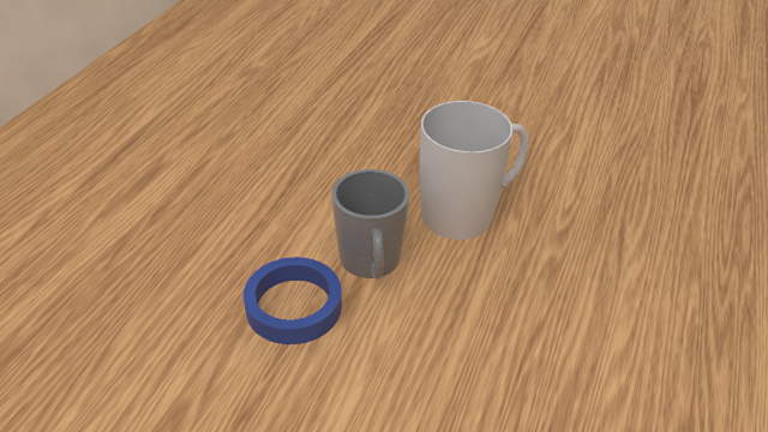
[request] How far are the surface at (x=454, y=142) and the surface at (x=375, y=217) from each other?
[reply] 18 cm
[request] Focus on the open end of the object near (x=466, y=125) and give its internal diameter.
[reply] 9 cm
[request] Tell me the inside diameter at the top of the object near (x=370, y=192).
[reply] 7 cm
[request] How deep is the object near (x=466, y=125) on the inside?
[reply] 13 cm
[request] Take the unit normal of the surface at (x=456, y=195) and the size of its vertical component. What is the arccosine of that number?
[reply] 87°
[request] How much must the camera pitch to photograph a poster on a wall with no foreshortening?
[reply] 41°
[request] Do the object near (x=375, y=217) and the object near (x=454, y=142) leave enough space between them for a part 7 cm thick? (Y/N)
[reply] N
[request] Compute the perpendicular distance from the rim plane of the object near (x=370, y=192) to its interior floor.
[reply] 9 cm
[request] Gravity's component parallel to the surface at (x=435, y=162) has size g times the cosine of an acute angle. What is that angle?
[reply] 1°
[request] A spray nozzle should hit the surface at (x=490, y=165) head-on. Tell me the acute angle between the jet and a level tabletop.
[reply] 1°
